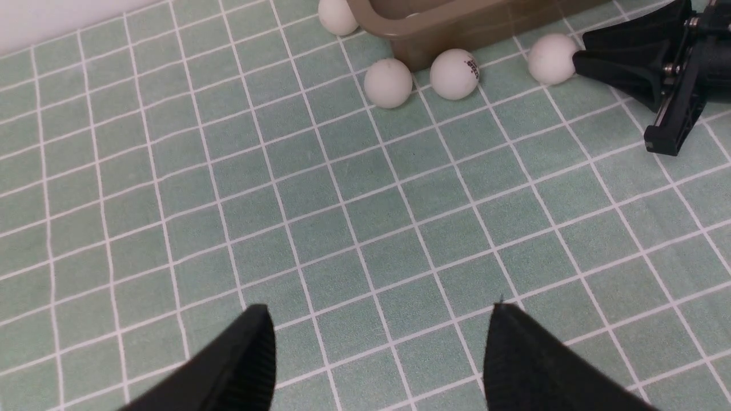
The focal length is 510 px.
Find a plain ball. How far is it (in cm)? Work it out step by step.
Location: (386, 83)
Endpoints: (388, 58), (388, 108)
Size in pixels = 108 - 58 = 50 px
Physical size ≈ 3.9 cm
Distance from the camera = focal length × physical size / size in pixels = 510 × 3.9 / 50 = 39.8 cm
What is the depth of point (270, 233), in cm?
40.3
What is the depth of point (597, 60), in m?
0.378
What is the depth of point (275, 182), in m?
0.421
